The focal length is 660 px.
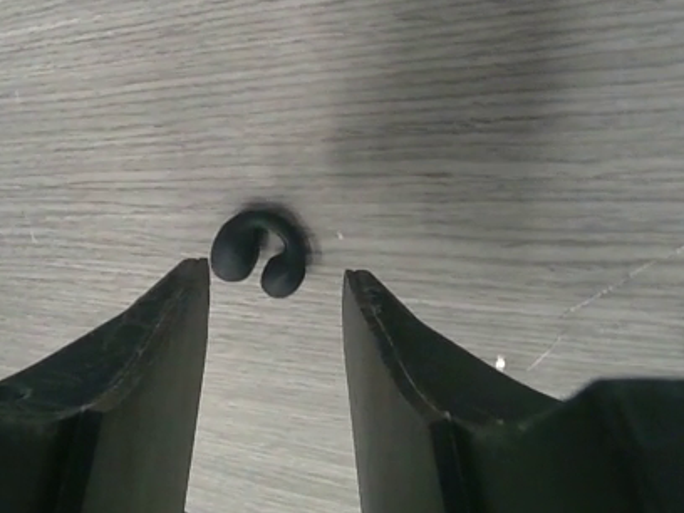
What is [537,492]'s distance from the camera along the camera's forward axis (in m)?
0.046

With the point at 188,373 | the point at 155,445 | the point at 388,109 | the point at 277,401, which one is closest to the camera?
the point at 155,445

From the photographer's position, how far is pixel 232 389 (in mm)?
223

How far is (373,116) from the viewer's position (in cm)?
15.4

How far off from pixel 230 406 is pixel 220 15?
133 mm

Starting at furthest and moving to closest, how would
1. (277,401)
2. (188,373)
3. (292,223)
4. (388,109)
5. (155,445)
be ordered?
(277,401) → (292,223) → (388,109) → (188,373) → (155,445)

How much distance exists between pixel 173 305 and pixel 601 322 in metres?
0.102

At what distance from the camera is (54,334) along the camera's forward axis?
24.9 cm

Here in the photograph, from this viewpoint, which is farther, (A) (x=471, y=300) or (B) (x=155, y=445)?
(A) (x=471, y=300)

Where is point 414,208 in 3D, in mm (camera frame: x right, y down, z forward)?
(18, -12, 163)

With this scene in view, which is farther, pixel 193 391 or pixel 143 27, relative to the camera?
pixel 143 27

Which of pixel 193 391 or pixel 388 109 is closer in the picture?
pixel 193 391

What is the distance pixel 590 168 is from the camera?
0.466 feet

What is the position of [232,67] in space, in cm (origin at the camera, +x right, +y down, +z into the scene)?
(-2.8, -4.8, 16.1)

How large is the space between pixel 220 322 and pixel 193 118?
0.069 m

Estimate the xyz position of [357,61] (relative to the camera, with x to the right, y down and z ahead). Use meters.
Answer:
(0.004, -0.045, 0.149)

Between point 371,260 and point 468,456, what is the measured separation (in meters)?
0.126

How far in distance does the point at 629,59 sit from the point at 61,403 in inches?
4.62

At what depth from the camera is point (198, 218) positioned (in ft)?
0.626

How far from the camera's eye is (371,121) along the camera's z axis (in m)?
0.155

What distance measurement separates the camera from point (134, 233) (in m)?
0.204

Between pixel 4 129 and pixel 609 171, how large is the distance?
0.179m

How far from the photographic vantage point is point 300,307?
193 millimetres
